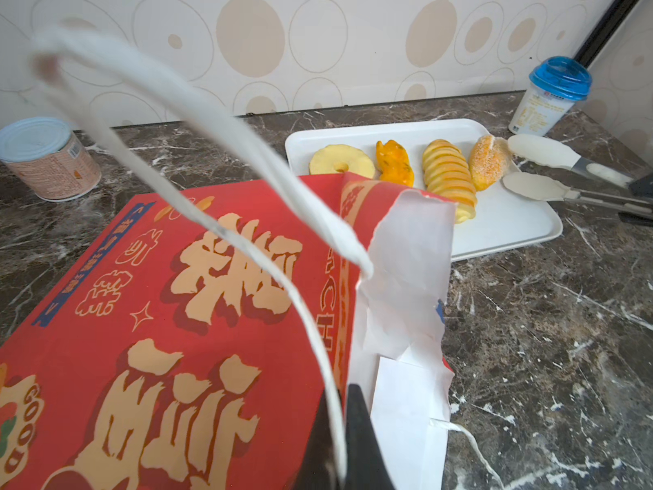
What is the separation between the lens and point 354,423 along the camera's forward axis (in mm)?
74

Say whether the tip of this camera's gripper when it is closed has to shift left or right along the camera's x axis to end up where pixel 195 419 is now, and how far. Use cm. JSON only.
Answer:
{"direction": "left", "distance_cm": 6.0}

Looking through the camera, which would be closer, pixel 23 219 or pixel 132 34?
pixel 23 219

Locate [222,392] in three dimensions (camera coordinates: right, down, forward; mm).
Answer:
(-46, 61, 125)

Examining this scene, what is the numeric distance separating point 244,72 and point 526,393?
0.58 metres

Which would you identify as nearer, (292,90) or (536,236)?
(536,236)

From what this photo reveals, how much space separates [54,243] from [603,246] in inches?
28.95

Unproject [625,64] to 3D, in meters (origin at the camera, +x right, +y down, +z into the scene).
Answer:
(0.661, -0.373, 0.568)

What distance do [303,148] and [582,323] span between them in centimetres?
44.3

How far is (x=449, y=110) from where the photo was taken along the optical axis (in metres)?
0.56

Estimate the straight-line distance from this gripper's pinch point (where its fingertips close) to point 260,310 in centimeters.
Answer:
6.5

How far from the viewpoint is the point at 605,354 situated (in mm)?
304

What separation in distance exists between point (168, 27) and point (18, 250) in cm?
33.1

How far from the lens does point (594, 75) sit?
62.3 centimetres

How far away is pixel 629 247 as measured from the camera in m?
0.39

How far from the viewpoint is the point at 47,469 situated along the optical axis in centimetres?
13.1

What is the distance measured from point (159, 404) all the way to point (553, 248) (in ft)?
1.58

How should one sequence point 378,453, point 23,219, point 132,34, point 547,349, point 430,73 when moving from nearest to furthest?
point 378,453, point 547,349, point 23,219, point 132,34, point 430,73

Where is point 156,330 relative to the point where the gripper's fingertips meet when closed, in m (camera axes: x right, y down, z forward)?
(-0.099, -0.006, 0.064)

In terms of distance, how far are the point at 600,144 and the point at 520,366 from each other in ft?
1.73

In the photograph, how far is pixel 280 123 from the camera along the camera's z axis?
0.49m

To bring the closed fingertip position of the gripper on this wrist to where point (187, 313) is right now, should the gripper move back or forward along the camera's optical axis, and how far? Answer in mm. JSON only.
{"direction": "forward", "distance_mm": 63}

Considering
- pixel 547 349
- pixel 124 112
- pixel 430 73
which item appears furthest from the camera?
pixel 430 73

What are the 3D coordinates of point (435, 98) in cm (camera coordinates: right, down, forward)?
(24.6, -30.7, 60.2)

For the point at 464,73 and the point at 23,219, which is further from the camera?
the point at 464,73

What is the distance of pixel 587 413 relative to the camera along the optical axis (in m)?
0.27

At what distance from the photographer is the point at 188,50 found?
432 millimetres
